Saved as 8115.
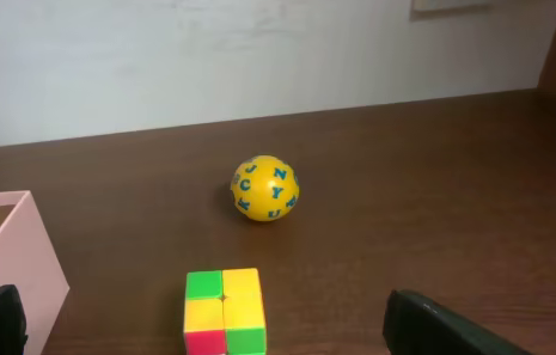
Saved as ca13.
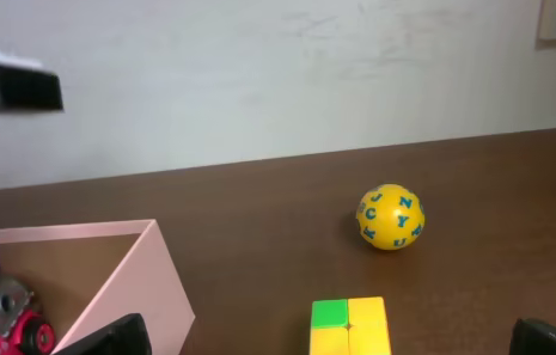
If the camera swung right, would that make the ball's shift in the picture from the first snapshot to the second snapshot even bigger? no
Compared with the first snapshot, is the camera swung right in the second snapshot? no
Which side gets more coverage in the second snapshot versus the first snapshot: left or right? left
